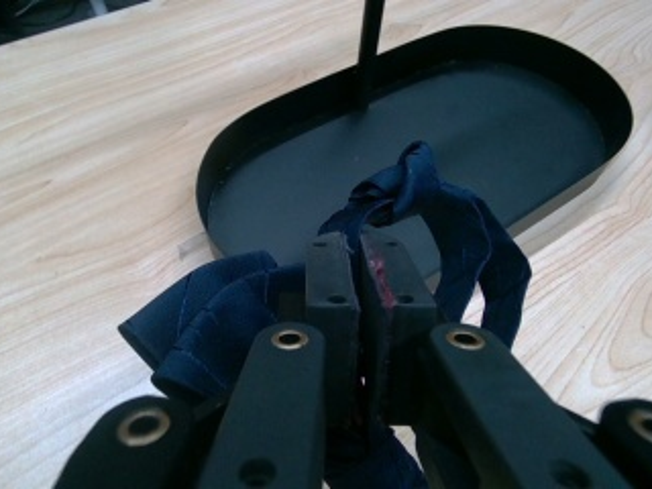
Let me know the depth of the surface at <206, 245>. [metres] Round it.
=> 0.25m
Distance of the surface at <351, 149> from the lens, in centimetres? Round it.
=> 30cm
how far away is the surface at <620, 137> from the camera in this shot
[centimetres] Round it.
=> 29cm
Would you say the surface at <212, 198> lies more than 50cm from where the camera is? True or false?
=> False
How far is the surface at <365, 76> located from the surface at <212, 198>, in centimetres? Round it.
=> 13cm
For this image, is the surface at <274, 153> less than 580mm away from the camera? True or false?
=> True
